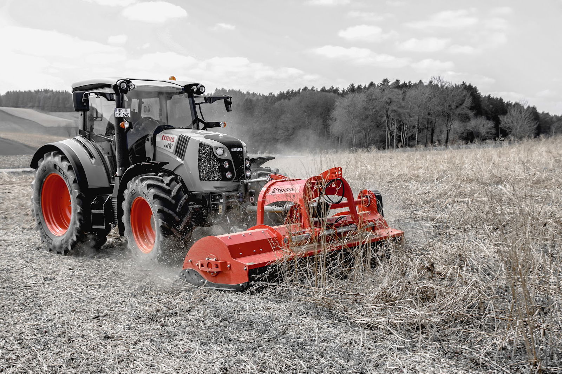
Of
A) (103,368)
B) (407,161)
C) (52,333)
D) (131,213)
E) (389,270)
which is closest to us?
(103,368)

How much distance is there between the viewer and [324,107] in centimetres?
3331

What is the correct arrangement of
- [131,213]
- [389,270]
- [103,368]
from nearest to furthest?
[103,368] → [389,270] → [131,213]

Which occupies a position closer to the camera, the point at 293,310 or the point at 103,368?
the point at 103,368

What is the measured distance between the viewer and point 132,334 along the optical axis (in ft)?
11.1

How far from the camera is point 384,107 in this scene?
129 ft

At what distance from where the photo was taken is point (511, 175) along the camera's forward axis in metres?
8.77

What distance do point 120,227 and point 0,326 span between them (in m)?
2.18

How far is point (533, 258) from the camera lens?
3166mm

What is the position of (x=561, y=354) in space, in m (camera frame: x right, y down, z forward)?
(1.73, 1.03, 2.78)

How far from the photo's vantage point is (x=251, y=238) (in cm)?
428

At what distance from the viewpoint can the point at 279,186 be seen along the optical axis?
4660mm

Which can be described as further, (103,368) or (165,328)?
(165,328)

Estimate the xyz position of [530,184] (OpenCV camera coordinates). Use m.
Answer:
(4.27, -0.05, 7.74)

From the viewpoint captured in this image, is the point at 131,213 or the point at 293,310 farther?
the point at 131,213

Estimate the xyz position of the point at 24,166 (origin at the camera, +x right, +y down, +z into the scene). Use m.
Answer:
(-13.20, -1.04, 23.28)

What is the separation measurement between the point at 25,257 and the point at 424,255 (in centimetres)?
498

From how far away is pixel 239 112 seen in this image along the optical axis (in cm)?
1923

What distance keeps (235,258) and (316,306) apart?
88 cm

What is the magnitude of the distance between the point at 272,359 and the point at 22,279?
11.0ft

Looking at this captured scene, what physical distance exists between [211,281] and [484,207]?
4.03m

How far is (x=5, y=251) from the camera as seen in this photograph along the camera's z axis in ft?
20.3

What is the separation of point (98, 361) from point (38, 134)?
4265 centimetres
